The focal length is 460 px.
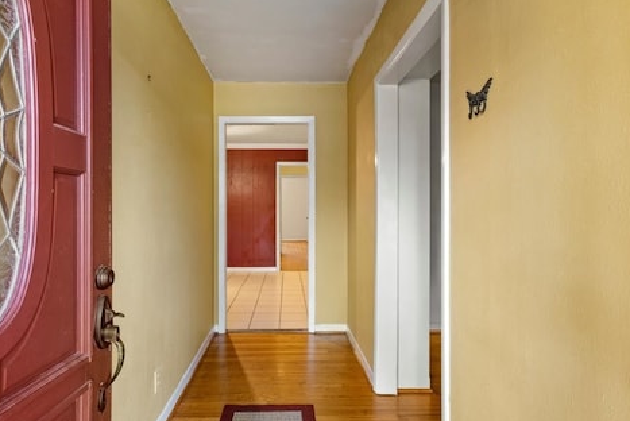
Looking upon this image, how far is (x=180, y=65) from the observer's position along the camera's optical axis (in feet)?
9.42

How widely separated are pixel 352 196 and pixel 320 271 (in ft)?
2.67

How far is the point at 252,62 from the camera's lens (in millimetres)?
3659

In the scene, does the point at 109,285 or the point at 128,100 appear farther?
the point at 128,100

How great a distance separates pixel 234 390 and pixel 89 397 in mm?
2053

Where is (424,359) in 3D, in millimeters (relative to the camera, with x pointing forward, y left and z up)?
(2951, -711, -977)

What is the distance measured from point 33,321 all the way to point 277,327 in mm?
3794

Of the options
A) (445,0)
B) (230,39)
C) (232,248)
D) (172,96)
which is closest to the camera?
(445,0)

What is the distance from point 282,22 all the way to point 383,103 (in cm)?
80

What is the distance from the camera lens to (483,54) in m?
1.33

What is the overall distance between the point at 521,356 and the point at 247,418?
1.77m

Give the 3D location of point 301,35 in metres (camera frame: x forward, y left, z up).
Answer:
(3.12, 0.09, 1.16)

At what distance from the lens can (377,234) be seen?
9.45ft

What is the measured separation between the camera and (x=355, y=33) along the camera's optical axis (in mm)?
3099

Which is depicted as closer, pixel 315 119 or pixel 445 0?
pixel 445 0

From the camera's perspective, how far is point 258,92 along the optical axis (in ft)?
13.9

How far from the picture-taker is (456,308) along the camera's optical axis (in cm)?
152

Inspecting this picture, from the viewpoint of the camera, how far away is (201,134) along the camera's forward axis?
364 cm

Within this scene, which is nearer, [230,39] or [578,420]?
[578,420]

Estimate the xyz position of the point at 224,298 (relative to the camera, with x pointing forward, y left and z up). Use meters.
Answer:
(4.20, 0.85, -0.83)

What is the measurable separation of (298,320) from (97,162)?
3909mm

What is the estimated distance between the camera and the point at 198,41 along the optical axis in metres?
3.18

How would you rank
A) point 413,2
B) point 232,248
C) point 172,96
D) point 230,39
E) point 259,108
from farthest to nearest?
point 232,248, point 259,108, point 230,39, point 172,96, point 413,2
